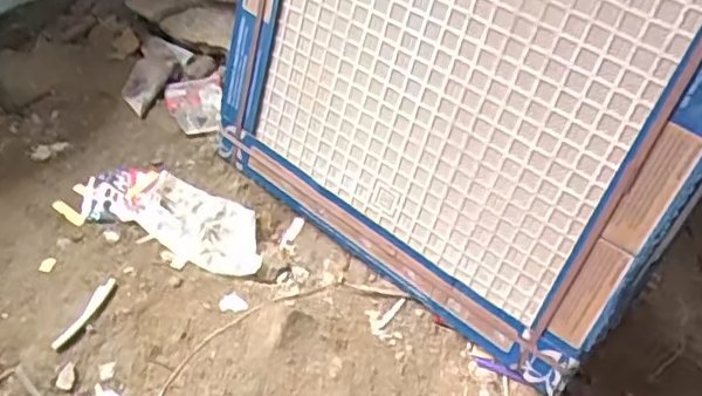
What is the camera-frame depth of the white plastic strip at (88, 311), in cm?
91.8
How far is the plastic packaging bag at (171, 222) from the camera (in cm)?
101.4
